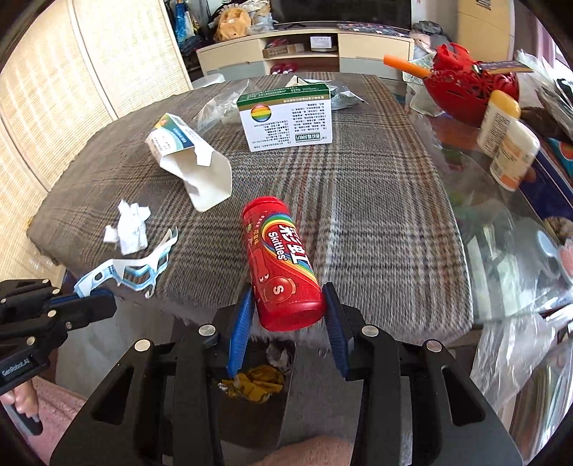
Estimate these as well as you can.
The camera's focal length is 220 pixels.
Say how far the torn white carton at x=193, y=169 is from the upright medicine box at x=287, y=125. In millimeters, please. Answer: 105 mm
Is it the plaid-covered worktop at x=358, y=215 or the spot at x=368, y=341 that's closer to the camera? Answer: The spot at x=368, y=341
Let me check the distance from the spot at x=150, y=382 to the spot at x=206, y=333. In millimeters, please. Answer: 31 mm
